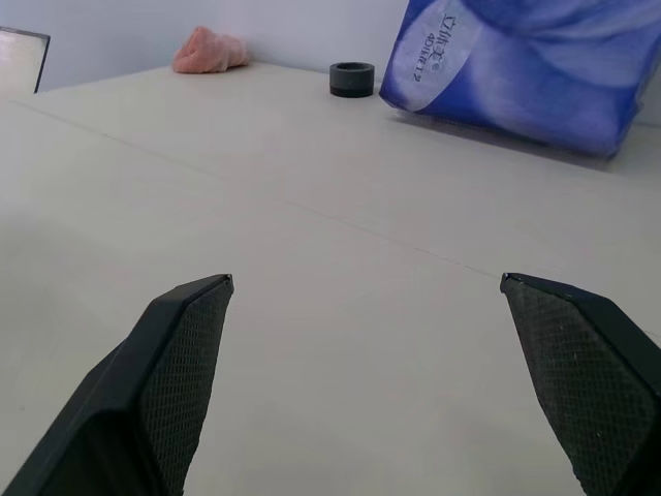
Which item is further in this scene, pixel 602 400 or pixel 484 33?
pixel 484 33

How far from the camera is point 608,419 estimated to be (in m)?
0.064

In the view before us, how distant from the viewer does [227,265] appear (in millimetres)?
227

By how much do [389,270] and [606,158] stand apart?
12.07 inches

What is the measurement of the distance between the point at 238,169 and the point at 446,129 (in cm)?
25.2

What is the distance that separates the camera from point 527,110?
0.380 metres

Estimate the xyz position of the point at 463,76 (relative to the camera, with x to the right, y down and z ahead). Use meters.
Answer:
(0.138, -0.173, 0.408)

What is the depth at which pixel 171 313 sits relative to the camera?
0.236ft

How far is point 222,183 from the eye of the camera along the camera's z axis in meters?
0.323

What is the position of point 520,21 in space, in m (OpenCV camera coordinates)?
(0.181, -0.213, 0.378)

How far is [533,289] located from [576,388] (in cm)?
2.2

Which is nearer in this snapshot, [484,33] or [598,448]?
[598,448]

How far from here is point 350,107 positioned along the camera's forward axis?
522 mm

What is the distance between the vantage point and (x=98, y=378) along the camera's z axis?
2.41 inches

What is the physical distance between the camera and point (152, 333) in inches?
2.68

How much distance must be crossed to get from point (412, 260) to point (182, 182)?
19.3 centimetres

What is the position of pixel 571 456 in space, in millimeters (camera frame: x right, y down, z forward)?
(45, 38, 74)

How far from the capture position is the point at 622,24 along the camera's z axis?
337 millimetres

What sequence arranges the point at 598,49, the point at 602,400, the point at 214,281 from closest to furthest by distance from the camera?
the point at 602,400 → the point at 214,281 → the point at 598,49

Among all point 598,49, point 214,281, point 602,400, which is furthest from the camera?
point 598,49

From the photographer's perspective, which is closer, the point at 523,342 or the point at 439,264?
the point at 523,342

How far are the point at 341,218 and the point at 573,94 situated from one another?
0.253 m

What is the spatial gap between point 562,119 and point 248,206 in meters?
0.292
